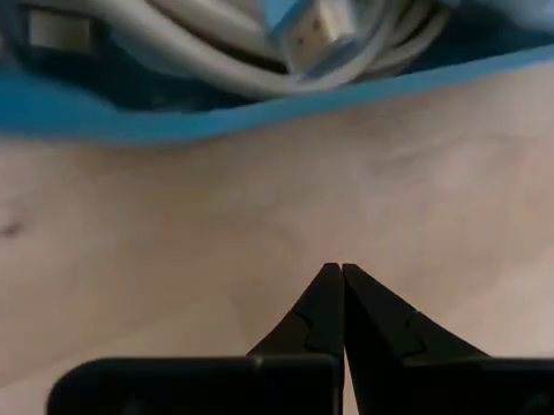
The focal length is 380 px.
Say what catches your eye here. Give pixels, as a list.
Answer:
- blue-shelled HDMI plug [313, 23]

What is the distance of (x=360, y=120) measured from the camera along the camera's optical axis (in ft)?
0.460

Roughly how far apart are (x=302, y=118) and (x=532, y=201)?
11.8 centimetres

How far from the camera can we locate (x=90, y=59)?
0.347ft

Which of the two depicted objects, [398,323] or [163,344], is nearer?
[398,323]

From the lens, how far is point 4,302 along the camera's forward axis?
0.107 m

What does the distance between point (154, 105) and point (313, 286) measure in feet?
0.233

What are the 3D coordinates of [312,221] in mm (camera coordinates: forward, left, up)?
(133, -13, -5)

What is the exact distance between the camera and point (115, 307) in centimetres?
11.4

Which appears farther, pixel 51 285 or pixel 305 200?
pixel 305 200

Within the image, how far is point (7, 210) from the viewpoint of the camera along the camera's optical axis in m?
0.108

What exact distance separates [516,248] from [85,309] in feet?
0.563

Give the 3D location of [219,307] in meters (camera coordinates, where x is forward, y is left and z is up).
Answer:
(0.123, 0.018, -0.033)

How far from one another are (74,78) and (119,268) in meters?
0.055

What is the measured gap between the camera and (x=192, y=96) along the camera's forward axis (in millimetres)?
115

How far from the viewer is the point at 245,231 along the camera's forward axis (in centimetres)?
12.6

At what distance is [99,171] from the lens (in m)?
0.114

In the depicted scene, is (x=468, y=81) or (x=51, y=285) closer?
(x=51, y=285)
